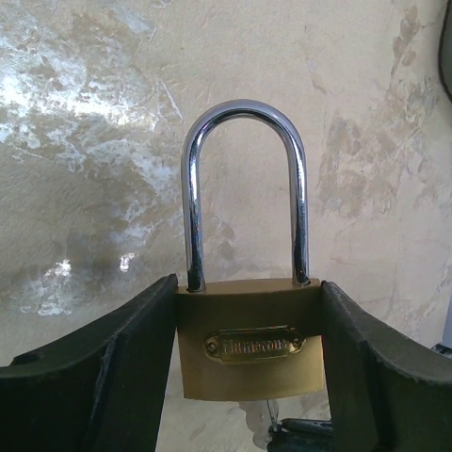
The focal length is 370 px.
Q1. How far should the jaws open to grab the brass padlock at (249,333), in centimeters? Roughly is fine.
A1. 5 cm.

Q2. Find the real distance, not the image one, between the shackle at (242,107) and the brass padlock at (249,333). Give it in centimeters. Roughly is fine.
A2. 8 cm.

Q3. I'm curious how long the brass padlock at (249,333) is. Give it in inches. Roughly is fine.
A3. 5 in.

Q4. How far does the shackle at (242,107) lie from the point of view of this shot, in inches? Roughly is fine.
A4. 5 in.

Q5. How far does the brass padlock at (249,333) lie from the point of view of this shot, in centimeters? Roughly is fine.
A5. 14 cm.

